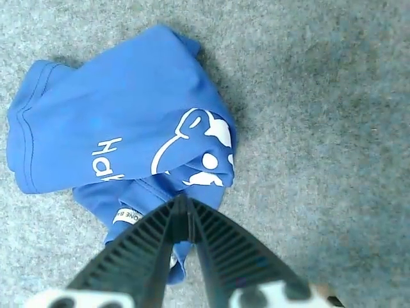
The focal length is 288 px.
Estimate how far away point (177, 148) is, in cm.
19.0
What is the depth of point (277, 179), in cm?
24.4
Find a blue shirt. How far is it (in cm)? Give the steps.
Position in the image: (122, 122)
Opposite edges: (13, 172), (223, 103)
Size in the image = sqrt((223 - 13)^2 + (172 - 103)^2) = 221 px
True size: about 17.1 cm
Depth = focal length * true size / size in the image = 288 * 17.1 / 221 = 22.3 cm
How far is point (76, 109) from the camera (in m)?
0.22
